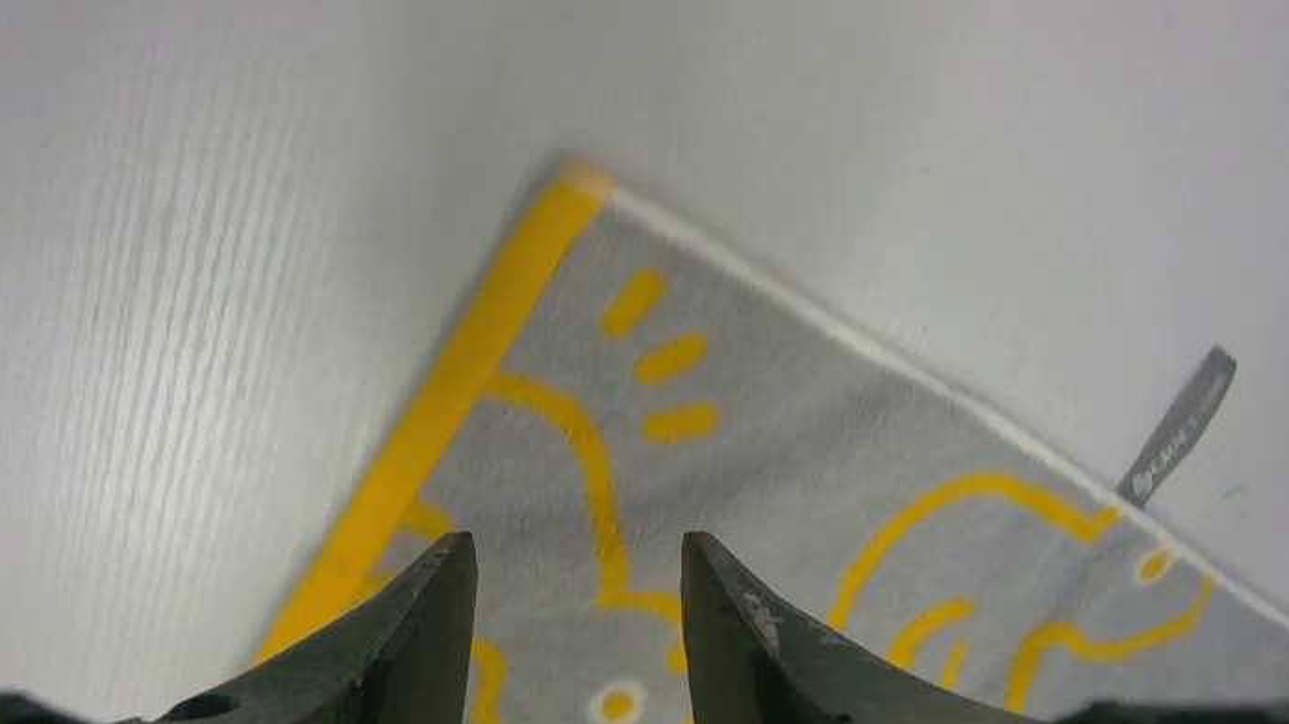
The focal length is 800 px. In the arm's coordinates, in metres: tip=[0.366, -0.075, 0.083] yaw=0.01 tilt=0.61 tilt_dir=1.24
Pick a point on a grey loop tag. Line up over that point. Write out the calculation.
Grey loop tag: at (1199, 399)
Spot straight below the gripper: (516, 434)
Gap right in the image ≈ 0.239 m
Gap up in the image ≈ -0.007 m (as if seen from straight overhead; perspective puts the point's pixel above the landing spot)
Image right, in the arm's axes = (cos(yaw), sin(yaw)) = (cos(0.01), sin(0.01)) = (1.000, 0.010)
Image up, in the arm's axes = (-sin(yaw), cos(yaw)) = (-0.010, 1.000)
Move = gap right · image right + gap up · image up = 0.239 · (1.000, 0.010) + (-0.007) · (-0.010, 1.000) = (0.239, -0.005) m
Target = tip + move = (0.366, -0.075) + (0.239, -0.005) = (0.605, -0.080) m
Length of the move = √(0.239² + (-0.005)²) = 0.239 m
Lined up before moving (within 0.02 m)? 0.239 ≥ 0.02, so no
